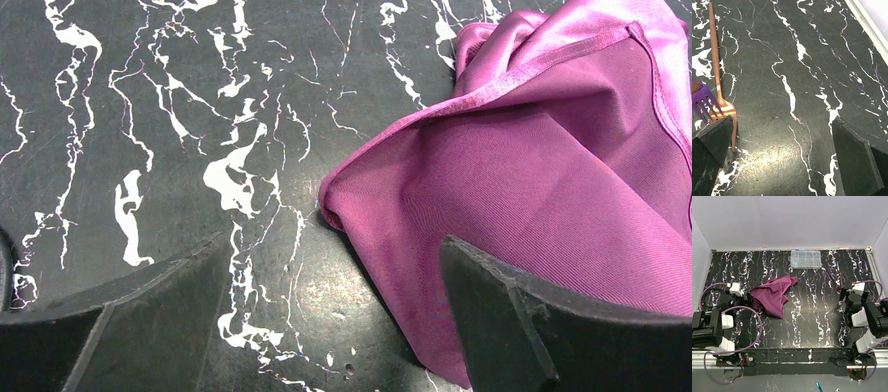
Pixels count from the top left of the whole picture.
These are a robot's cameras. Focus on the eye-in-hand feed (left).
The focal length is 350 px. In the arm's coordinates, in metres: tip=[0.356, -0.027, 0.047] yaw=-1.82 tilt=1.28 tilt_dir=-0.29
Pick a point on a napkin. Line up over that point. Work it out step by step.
Napkin: pixel (531, 179)
Where the gripper would land: (326, 261)
Error right in the picture ≈ 0.070 m
Error up in the picture ≈ 0.016 m
Picture right, in the arm's axes = (cos(yaw), sin(yaw)) = (cos(-1.82), sin(-1.82)) = (-0.247, -0.969)
Picture up, in the arm's axes = (-sin(yaw), cos(yaw)) = (0.969, -0.247)
Move = error right × picture right + error up × picture up = 0.070 × (-0.247, -0.969) + 0.016 × (0.969, -0.247) = (-0.002, -0.072) m
New position = tip + move = (0.356, -0.027) + (-0.002, -0.072) = (0.354, -0.099) m
Length of the move = √((-0.002)² + (-0.072)²) = 0.072 m
Lined up before moving (within 0.02 m)? 0.072 ≥ 0.02, so no
